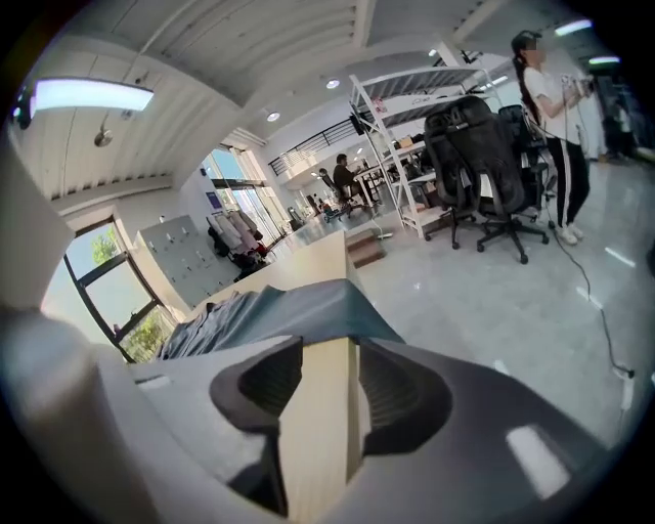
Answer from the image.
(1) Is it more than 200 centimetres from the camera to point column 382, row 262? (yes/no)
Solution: no
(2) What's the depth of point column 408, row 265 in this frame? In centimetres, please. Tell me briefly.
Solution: Point column 408, row 265 appears at a camera distance of 140.6 centimetres.
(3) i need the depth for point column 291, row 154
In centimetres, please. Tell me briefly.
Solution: Seen from the camera, point column 291, row 154 lies at a depth of 567.6 centimetres.
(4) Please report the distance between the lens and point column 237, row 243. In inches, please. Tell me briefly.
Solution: Point column 237, row 243 lies at roughly 113.1 inches from the camera.
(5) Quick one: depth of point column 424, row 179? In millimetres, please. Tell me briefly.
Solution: In this image, the depth of point column 424, row 179 is roughly 1336 millimetres.
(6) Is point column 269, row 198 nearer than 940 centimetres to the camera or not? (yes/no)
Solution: yes
